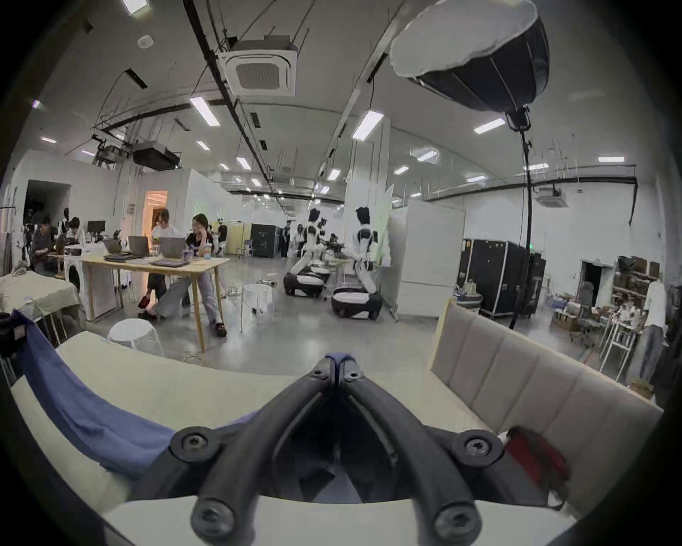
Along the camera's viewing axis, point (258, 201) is 7994 mm out.
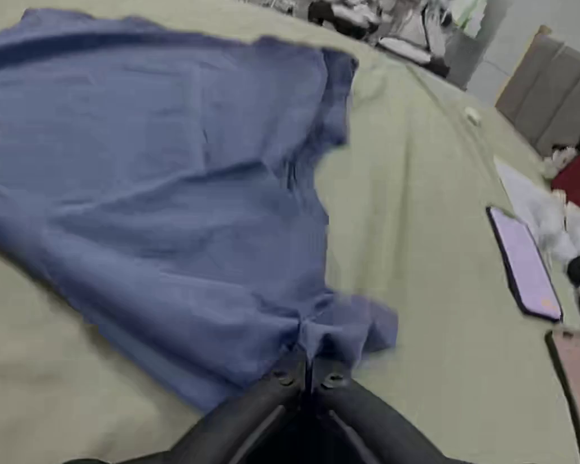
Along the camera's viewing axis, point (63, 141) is 204 mm out.
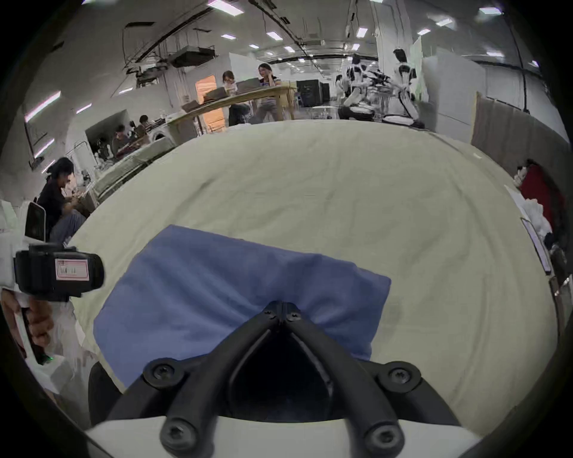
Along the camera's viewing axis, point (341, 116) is 2794 mm out.
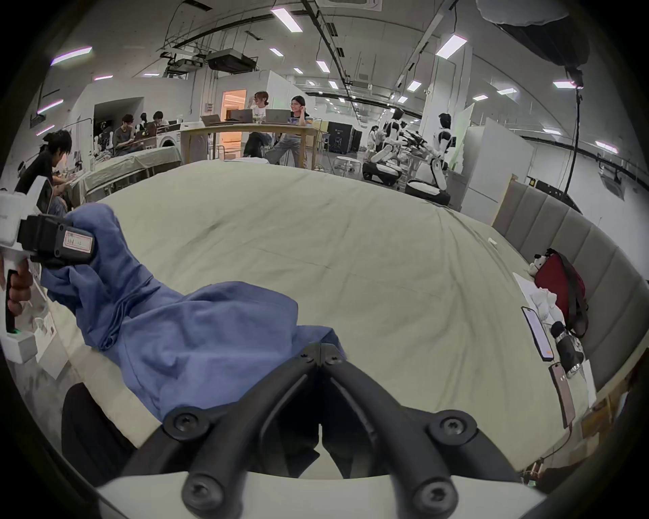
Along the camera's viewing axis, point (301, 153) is 1684 mm out.
